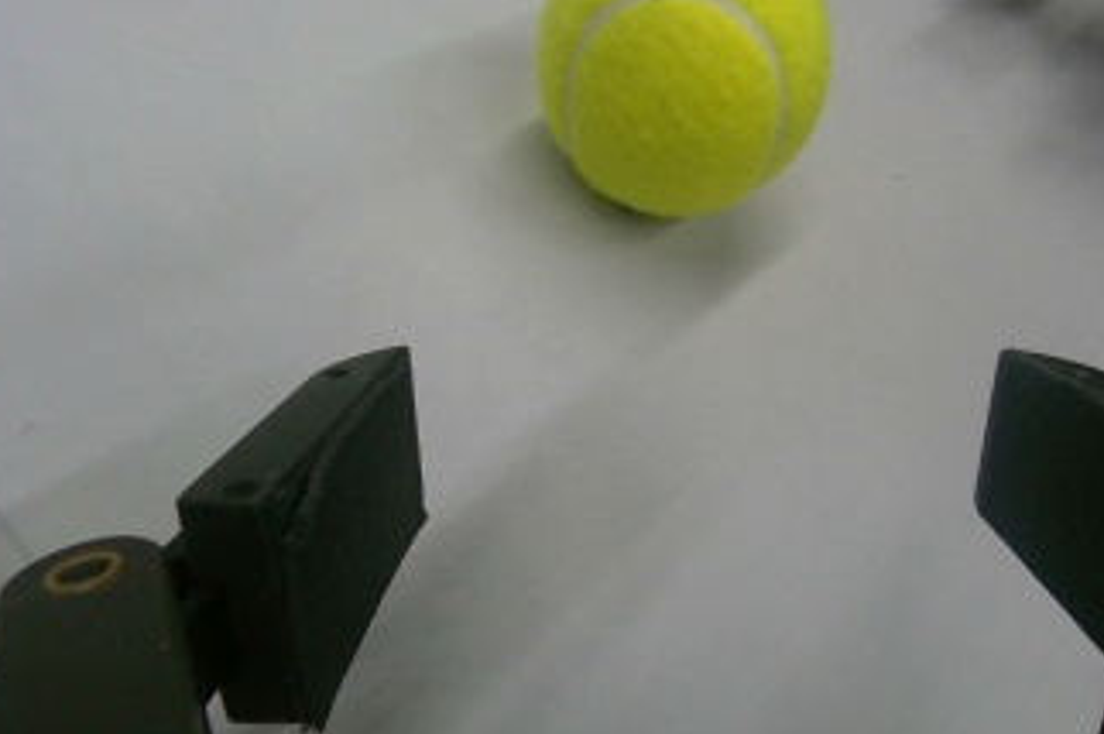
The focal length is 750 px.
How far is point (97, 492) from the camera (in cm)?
11.9
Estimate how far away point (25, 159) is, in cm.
14.3
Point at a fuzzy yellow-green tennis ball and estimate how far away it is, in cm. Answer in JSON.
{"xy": [680, 49], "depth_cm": 14.1}
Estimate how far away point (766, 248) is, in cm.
20.1
